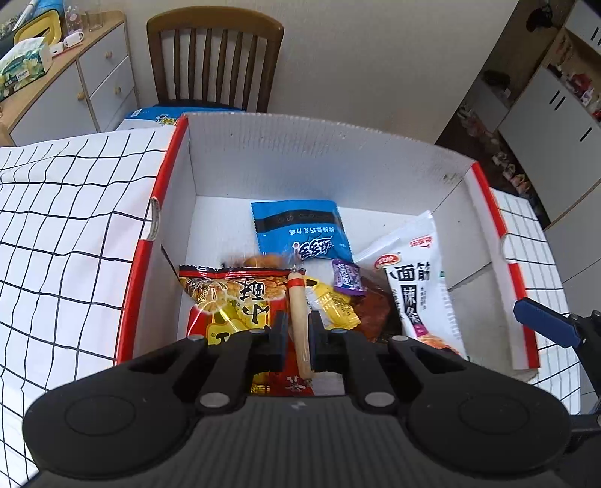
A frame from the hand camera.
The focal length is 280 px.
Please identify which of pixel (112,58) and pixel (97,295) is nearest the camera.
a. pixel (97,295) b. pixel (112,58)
a
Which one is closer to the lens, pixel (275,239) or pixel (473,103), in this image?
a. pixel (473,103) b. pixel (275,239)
b
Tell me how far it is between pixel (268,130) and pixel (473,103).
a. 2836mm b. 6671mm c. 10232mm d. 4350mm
a
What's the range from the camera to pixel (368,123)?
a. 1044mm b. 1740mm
a
